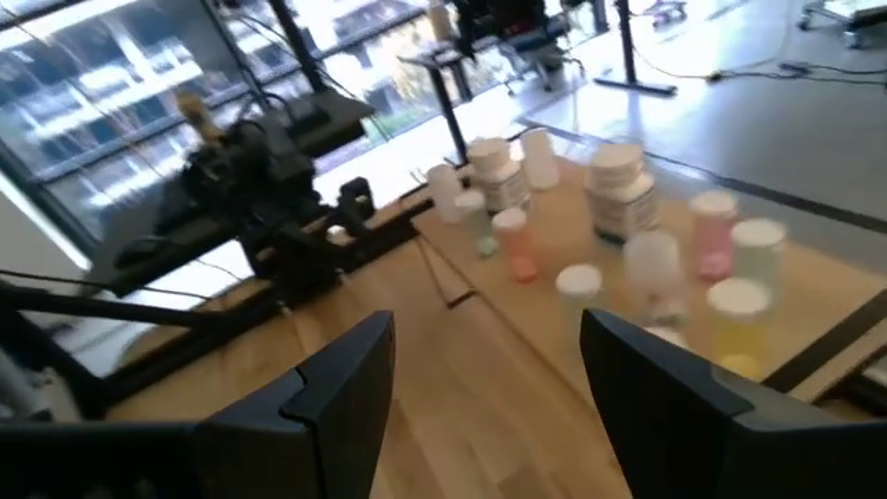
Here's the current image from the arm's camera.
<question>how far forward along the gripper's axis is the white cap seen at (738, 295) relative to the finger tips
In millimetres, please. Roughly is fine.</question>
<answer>112 millimetres more.</answer>
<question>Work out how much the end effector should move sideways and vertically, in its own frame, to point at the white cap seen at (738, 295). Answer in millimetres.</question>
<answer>It's 137 millimetres to the right and 48 millimetres down in the gripper's frame.</answer>
